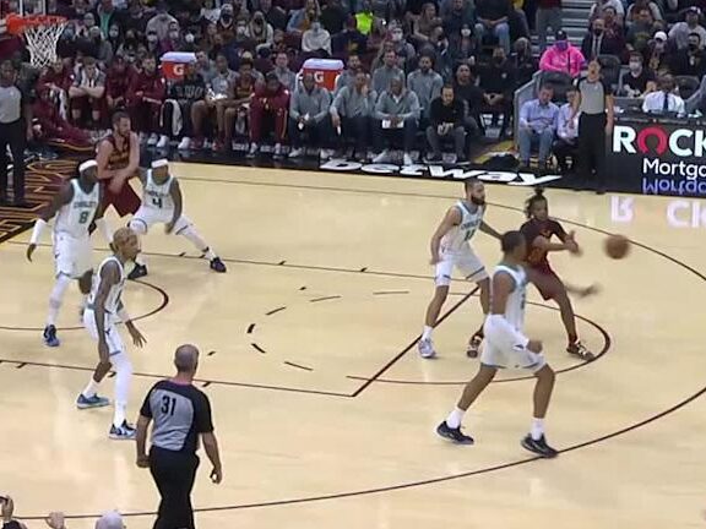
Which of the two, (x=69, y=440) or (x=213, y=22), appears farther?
(x=213, y=22)

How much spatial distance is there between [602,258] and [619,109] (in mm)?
4504

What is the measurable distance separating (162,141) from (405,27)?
4.00m

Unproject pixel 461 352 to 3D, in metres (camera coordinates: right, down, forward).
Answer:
(0.97, 0.78, 18.33)

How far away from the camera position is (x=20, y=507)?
14.6 meters

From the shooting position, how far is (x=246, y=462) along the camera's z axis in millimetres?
15540

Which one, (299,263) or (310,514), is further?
(299,263)

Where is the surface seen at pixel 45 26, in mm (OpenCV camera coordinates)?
(-3935, -3059, 25905)

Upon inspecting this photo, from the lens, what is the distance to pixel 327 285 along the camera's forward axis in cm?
2043

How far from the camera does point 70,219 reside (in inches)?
712

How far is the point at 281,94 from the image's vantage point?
26.8 metres

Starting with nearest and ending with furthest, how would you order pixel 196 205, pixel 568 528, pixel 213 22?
1. pixel 568 528
2. pixel 196 205
3. pixel 213 22

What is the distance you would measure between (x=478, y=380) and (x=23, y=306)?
5.87m

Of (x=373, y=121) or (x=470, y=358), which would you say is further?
(x=373, y=121)

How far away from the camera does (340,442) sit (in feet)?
52.5

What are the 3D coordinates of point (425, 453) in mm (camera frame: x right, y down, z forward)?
(562, 1463, 15805)

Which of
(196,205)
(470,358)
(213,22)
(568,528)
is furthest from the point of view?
(213,22)

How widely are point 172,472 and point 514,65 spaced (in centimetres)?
1576

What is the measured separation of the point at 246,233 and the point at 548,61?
6.32 meters

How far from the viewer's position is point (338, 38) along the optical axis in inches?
1145

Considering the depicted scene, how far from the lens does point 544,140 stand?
25.5 meters

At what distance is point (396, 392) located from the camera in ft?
56.6

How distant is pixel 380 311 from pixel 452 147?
7.08 metres
